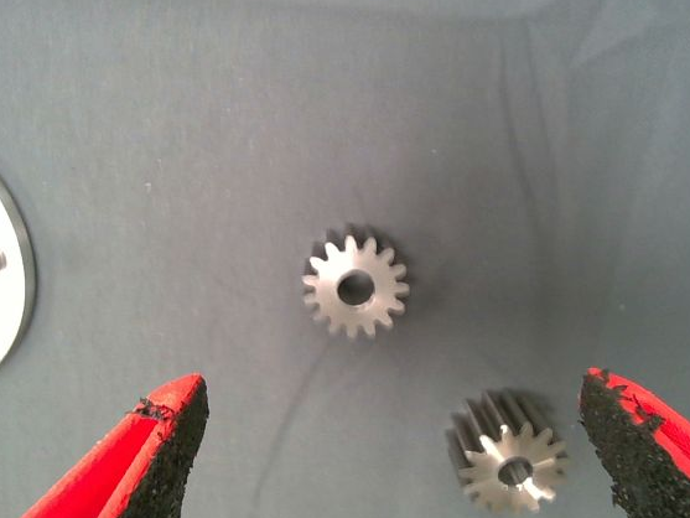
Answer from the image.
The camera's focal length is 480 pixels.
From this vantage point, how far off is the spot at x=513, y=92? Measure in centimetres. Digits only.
19.1
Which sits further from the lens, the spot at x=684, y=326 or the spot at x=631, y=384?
spot at x=684, y=326
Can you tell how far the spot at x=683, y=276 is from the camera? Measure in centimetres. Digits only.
21.1
